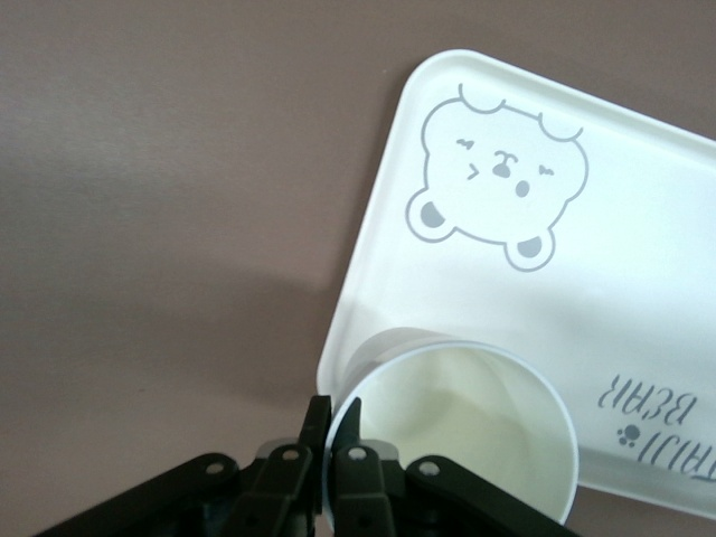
| can see the tray | yep |
